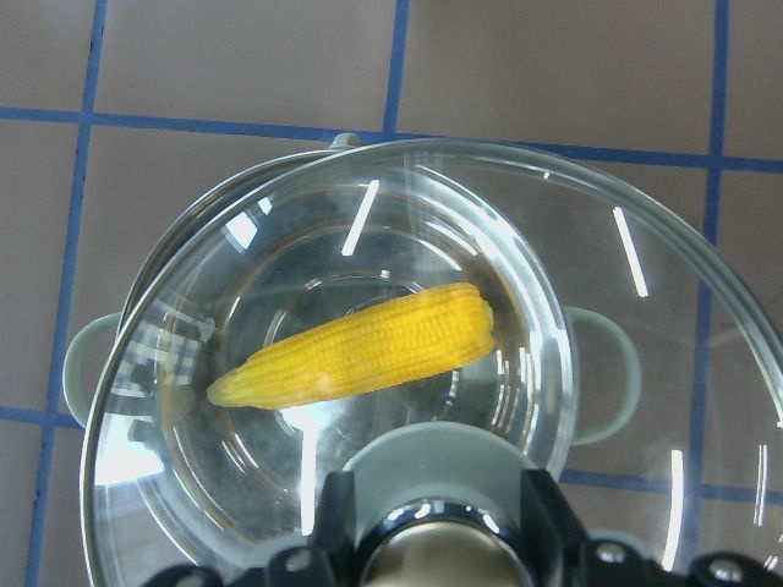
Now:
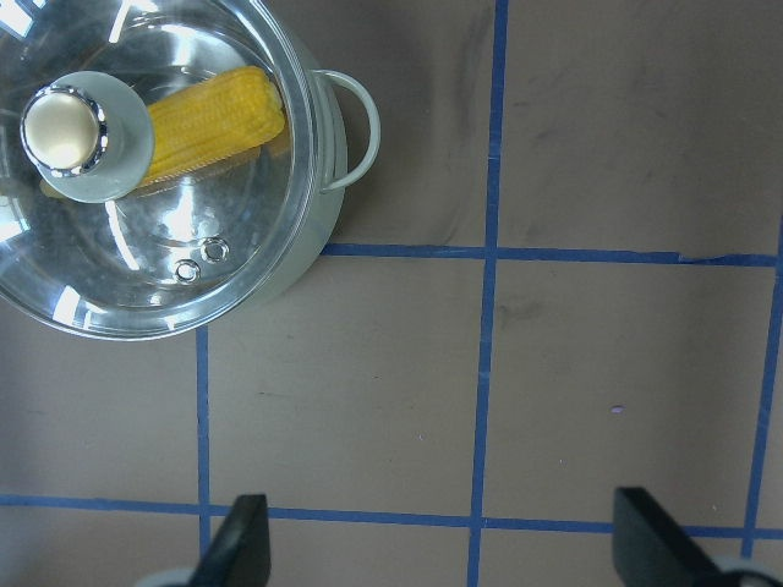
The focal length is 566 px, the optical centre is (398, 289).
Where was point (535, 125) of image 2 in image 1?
[745, 348]
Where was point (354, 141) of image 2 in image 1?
hidden
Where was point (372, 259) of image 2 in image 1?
hidden
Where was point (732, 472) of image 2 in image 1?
out of view
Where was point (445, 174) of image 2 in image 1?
[642, 395]
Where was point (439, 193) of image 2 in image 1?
[634, 416]
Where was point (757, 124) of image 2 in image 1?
out of view
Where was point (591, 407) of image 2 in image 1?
out of view
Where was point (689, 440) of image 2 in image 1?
out of view
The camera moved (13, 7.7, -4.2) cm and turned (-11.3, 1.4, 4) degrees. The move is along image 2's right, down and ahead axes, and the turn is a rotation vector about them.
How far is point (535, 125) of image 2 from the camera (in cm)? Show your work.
In image 1: (745, 348)
Lens distortion: small
Without the rotation = (745, 348) rotated by (11.3, -1.4, -4) degrees = (727, 212)
Disparity in x = 727 - 535 = 192 px
Pixels from centre = 727 - 398 = 329 px
Depth = (focal length · move right - pixels from centre · move ahead) / disparity = (566 · 13 - 329 · (-4.2)) / 192 = (7358 - (-1381.8)) / 192 = 8739.8 / 192 = 45.5 cm
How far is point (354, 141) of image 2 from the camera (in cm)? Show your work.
In image 1: hidden, so can't triangulate
Depth by eye ≈ 46.2 cm
